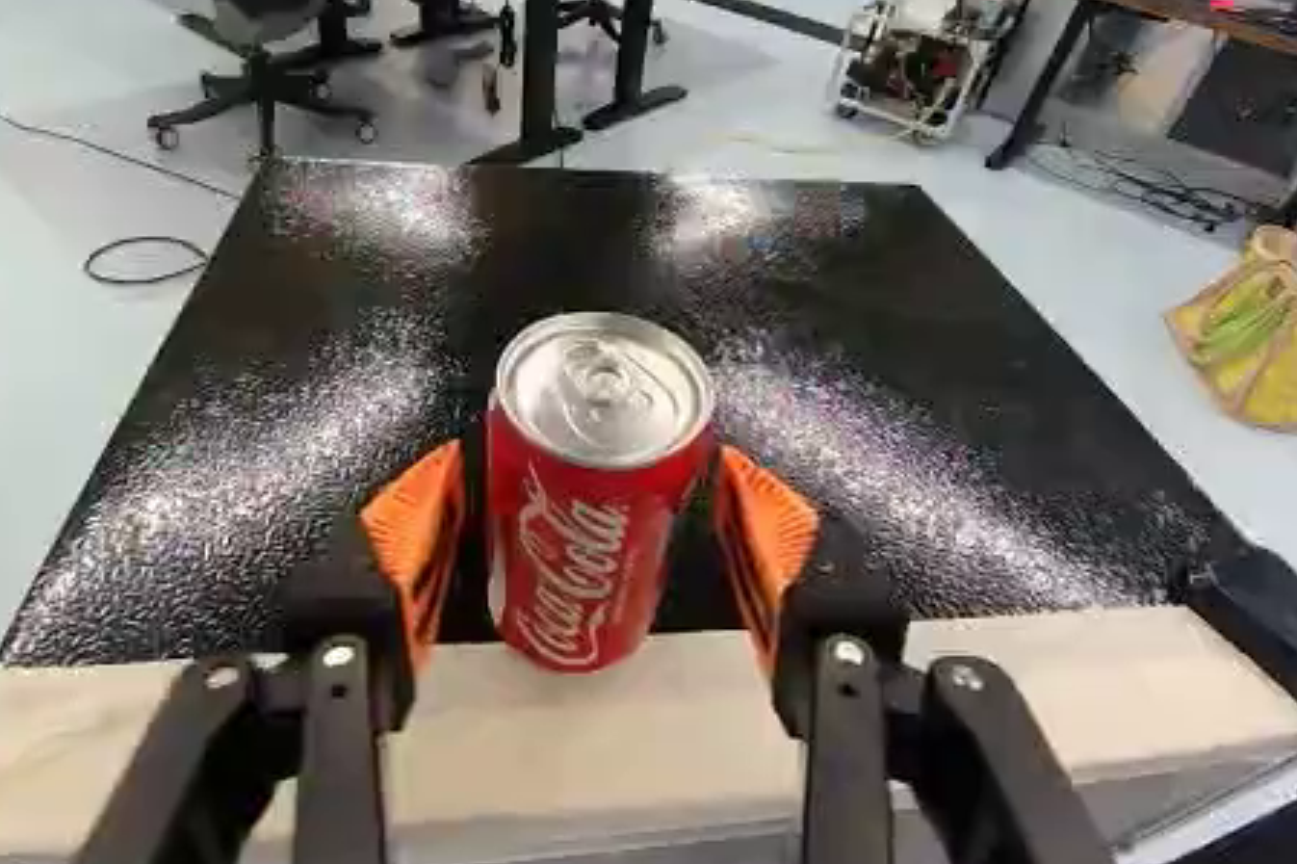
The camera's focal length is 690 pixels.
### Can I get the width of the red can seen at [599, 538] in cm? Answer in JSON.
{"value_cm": 5.2}

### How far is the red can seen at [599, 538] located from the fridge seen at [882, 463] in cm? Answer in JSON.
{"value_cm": 18.3}

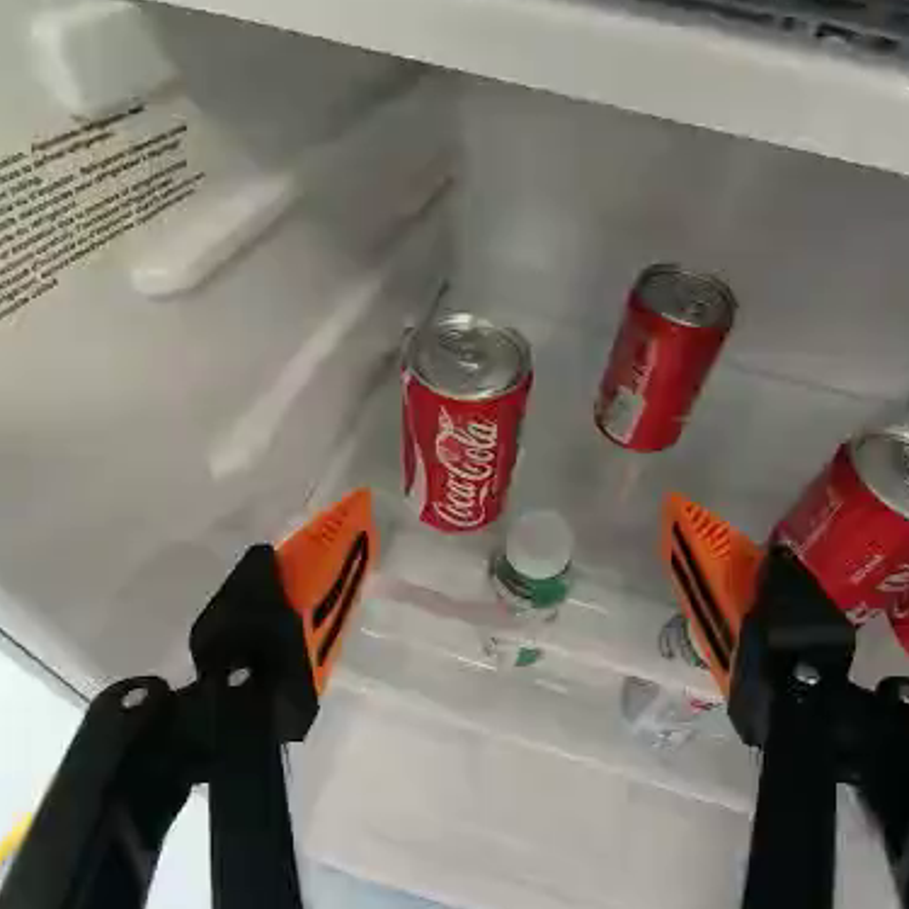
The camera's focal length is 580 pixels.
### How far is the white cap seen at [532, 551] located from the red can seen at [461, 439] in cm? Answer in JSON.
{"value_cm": 12.3}

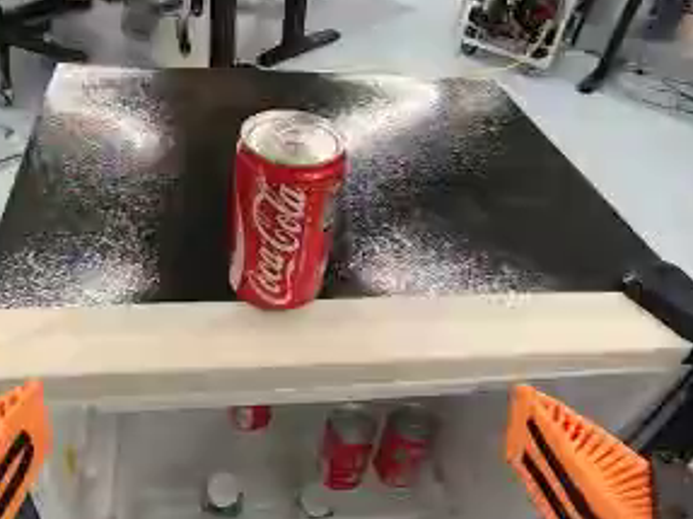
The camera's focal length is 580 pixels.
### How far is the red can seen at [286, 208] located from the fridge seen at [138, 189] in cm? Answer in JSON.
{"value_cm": 17.1}

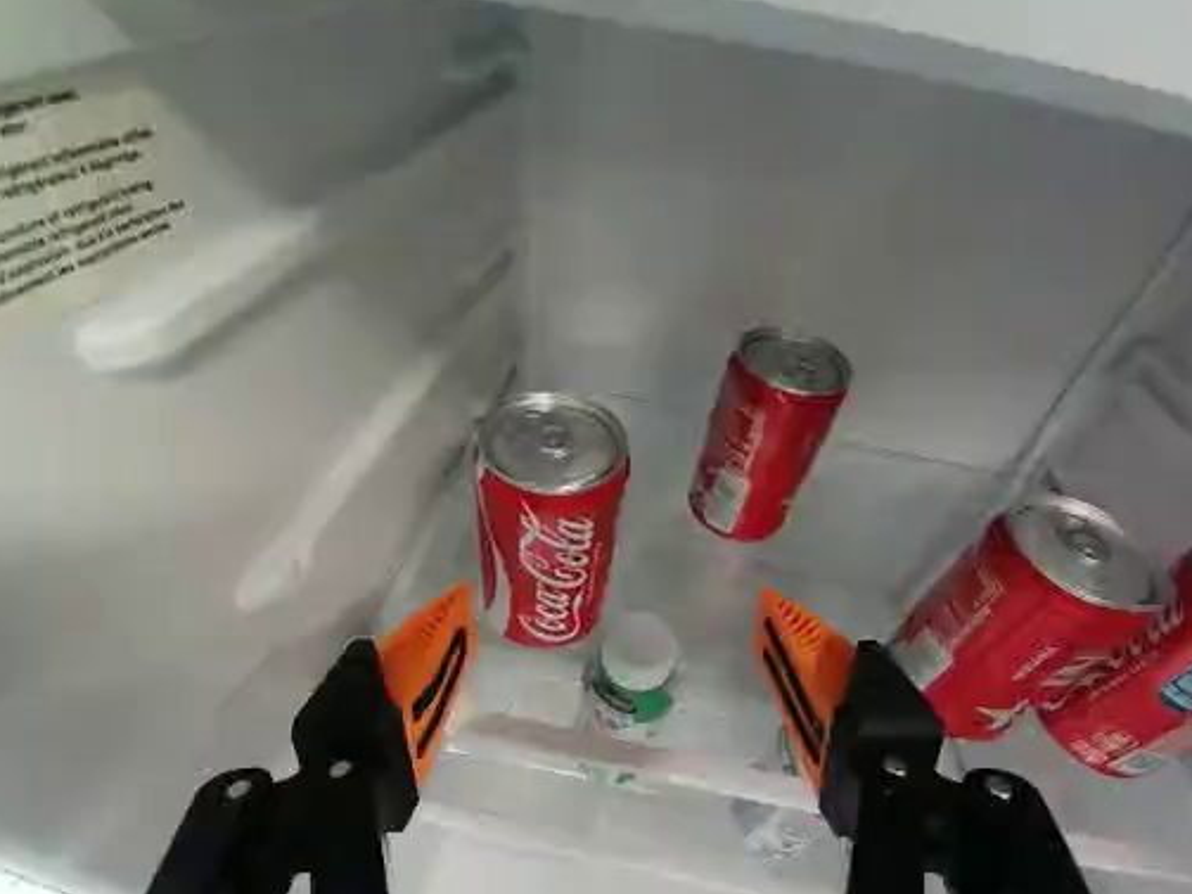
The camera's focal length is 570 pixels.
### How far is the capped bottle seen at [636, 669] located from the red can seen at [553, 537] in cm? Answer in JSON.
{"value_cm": 12.6}

